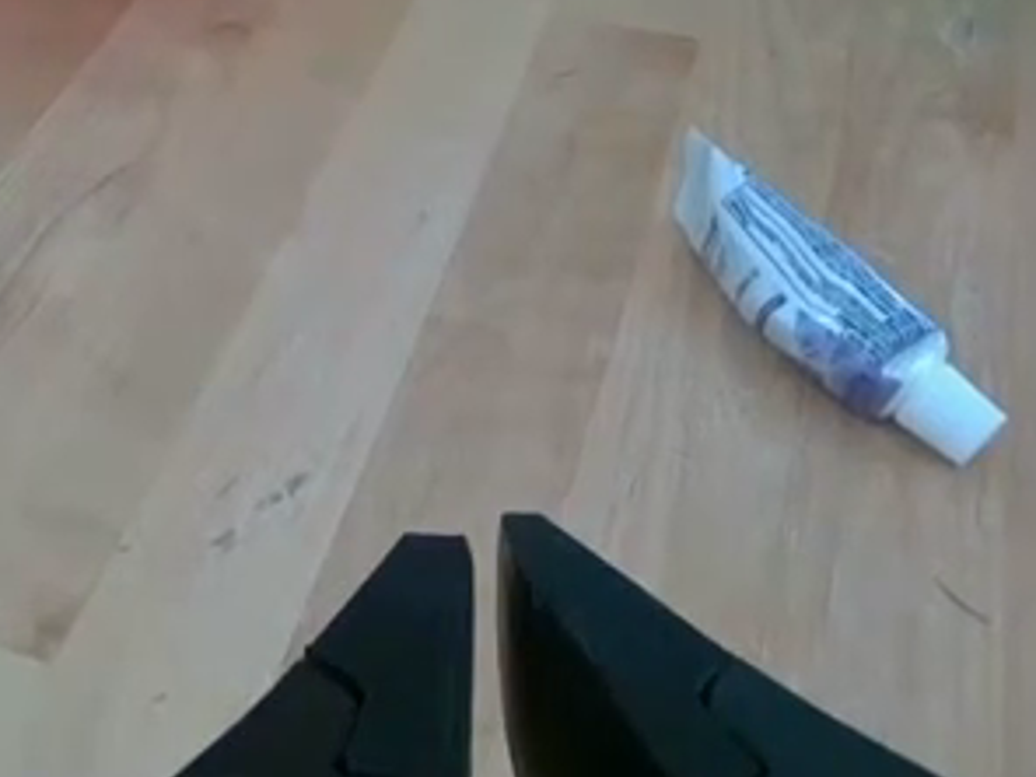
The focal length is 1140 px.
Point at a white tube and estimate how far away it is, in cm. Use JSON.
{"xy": [834, 320], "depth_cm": 25.9}
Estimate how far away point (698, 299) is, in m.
0.290
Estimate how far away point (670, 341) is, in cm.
28.3
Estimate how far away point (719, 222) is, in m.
0.280
